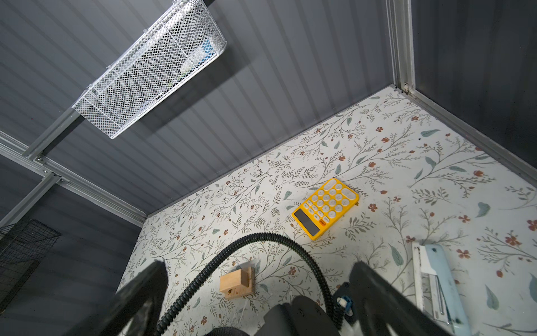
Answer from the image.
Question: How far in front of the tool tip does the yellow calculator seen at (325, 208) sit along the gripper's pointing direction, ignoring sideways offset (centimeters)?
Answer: Something like 27.8cm.

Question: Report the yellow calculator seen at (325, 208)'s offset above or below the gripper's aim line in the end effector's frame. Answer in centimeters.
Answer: Move 19.0cm down.

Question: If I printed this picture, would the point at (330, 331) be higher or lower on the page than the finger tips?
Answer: The point at (330, 331) is lower in the picture.

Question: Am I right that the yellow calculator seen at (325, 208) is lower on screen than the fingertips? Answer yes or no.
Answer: No.

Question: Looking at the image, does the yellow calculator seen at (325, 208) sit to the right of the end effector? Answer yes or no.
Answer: Yes.

